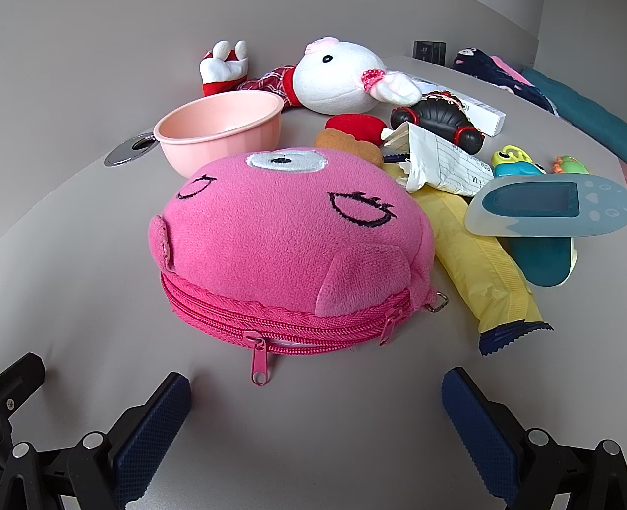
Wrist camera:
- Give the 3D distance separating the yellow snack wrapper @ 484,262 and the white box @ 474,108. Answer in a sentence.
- I get 223 mm.
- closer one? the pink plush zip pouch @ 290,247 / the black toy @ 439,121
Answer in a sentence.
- The pink plush zip pouch sits closer.
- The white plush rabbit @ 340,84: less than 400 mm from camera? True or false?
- True
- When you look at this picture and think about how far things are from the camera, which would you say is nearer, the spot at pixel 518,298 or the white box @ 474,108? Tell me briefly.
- Going with the spot at pixel 518,298.
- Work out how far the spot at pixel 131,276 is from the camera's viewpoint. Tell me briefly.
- Maybe 140 mm.
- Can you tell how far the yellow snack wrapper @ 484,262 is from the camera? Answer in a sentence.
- Its depth is about 132 mm.
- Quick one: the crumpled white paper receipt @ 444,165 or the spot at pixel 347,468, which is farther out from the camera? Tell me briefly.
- the crumpled white paper receipt @ 444,165
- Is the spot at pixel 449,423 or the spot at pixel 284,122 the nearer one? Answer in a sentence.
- That would be the spot at pixel 449,423.
